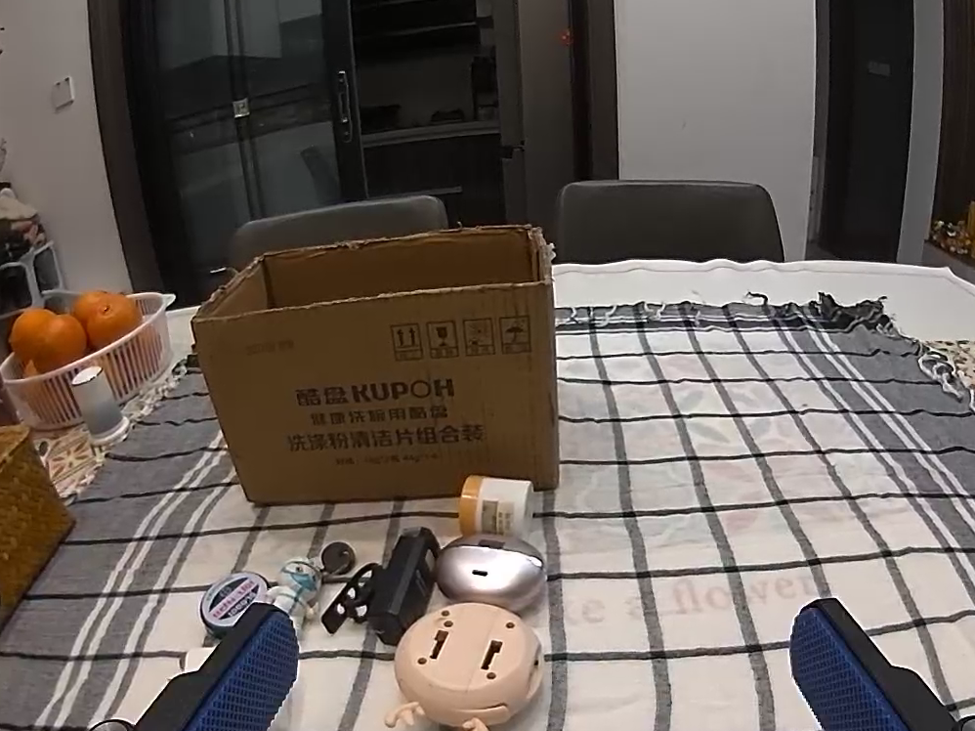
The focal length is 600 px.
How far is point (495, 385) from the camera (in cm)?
36.5
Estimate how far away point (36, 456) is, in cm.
35.4
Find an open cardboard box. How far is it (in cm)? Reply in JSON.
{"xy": [387, 397], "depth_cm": 36.6}
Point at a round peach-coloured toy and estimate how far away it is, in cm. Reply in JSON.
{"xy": [470, 661], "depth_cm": 25.9}
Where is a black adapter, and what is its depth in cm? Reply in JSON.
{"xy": [403, 587], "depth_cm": 30.9}
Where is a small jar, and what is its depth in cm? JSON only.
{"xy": [496, 501], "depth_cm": 35.3}
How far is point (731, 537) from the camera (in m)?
0.367
